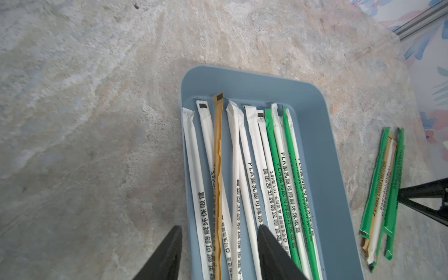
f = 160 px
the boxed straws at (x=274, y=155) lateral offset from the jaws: Right: 6.4 centimeters.
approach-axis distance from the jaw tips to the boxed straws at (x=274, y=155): 10.0 centimeters.
